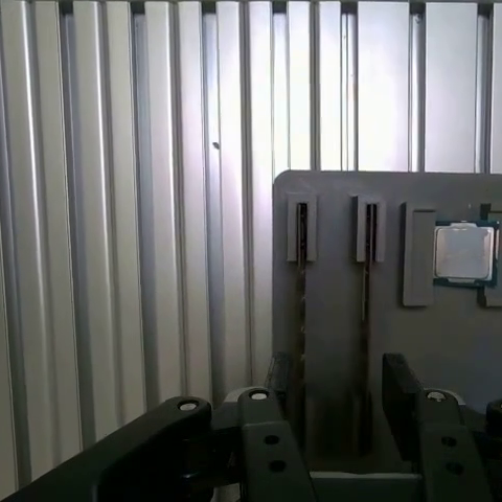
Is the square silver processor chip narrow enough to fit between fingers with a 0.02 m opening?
no
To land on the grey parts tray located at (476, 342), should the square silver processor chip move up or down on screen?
down
